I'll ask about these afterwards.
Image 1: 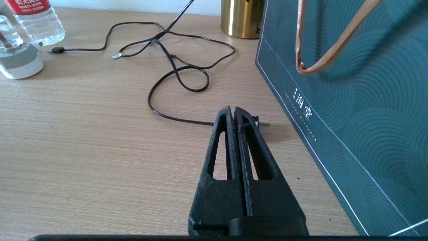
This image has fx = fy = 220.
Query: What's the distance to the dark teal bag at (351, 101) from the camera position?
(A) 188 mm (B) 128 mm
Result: A
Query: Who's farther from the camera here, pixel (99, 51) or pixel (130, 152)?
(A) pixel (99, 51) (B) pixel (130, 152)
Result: A
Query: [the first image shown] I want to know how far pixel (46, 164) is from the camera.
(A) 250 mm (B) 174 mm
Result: A
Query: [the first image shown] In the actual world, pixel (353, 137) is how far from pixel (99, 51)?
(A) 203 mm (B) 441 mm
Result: B
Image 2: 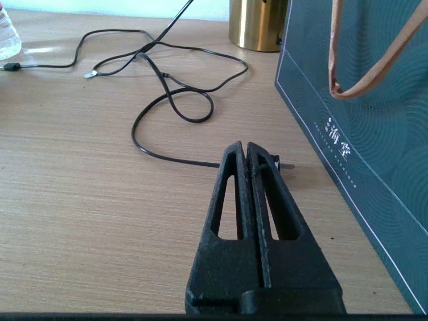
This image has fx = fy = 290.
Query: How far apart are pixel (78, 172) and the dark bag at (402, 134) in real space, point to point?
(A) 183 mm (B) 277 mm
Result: B
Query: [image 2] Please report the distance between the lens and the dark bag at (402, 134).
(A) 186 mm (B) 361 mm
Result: A
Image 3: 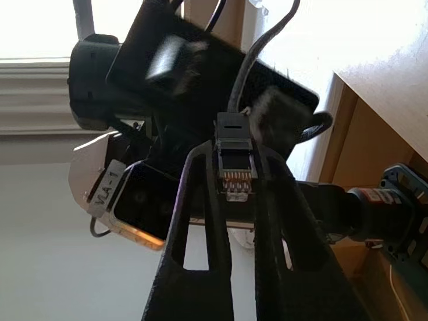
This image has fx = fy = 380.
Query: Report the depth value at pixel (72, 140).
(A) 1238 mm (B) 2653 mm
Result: B
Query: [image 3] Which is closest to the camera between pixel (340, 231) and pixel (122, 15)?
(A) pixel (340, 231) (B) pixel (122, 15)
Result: A
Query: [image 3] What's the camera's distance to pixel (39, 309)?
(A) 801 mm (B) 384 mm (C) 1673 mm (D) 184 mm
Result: C
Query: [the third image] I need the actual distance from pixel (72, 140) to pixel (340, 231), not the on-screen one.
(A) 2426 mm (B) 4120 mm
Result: A
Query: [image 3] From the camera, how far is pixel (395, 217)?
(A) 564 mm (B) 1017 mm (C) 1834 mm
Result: A
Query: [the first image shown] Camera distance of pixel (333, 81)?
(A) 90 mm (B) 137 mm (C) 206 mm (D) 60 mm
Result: C
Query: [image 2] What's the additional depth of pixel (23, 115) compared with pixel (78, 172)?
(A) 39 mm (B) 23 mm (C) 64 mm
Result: C
